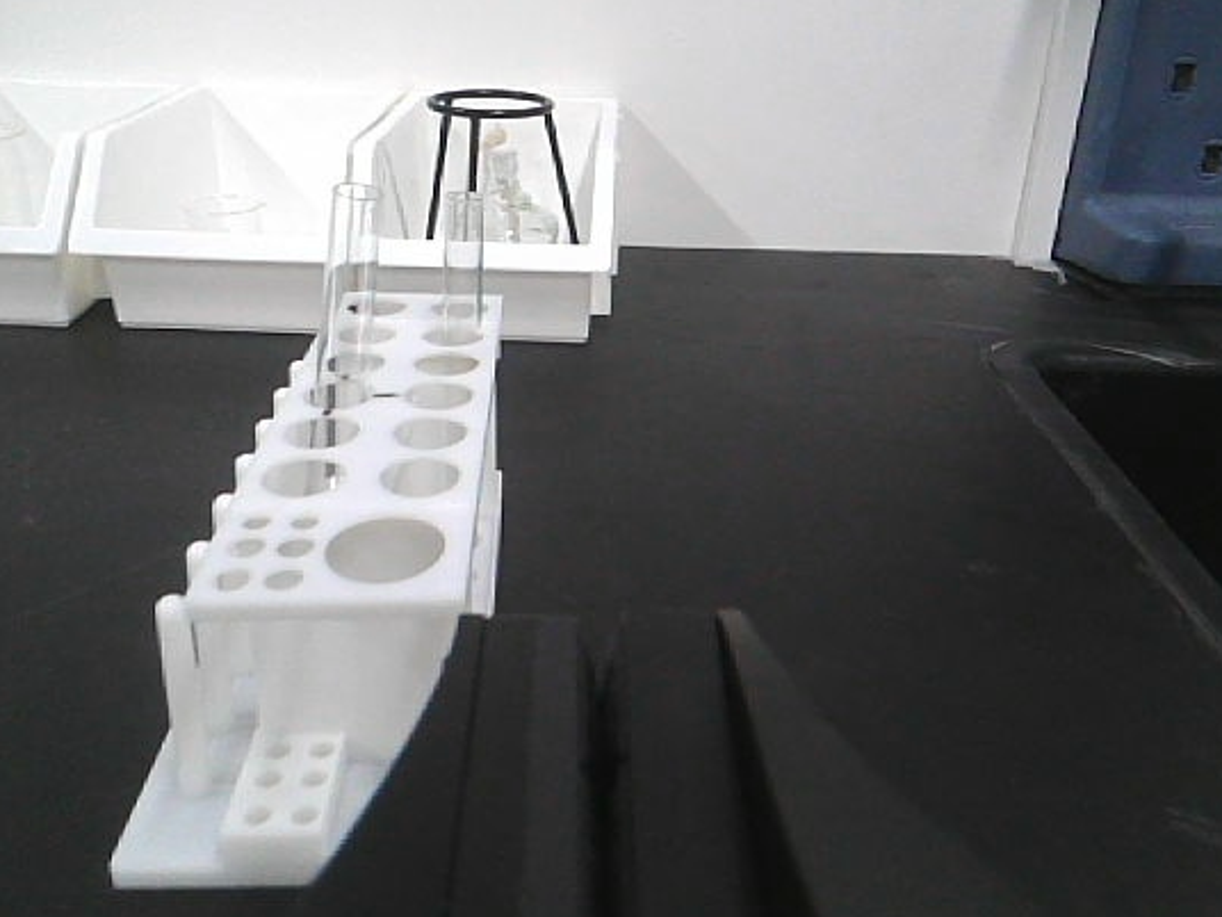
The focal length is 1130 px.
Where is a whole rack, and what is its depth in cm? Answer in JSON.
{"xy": [356, 548], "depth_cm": 30.3}
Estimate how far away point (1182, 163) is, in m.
0.810
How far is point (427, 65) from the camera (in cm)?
82.1
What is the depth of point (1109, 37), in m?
0.782
